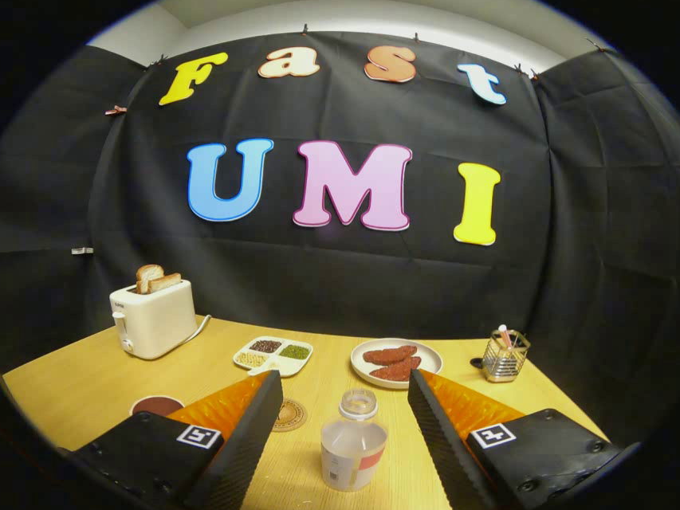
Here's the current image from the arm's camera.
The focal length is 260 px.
> Can you tell how far the dark red cup seen at (x=156, y=405) is from the camera? In cm, please. Reply in plain English.
Close to 19.2 cm.
> Find the depth of the round patterned coaster seen at (x=290, y=415). In cm, please. Reply in plain English.
I'd say 31.2 cm.
> Determine the distance from the dark red cup seen at (x=156, y=405) to the round patterned coaster seen at (x=290, y=415). In cm, please. Reply in plain English.
Roughly 19.8 cm in a straight line.
> Using depth, how far is the surface at (x=386, y=401) from the surface at (x=165, y=245)? In cm, please. Reply in plain English.
Roughly 88.3 cm in a straight line.
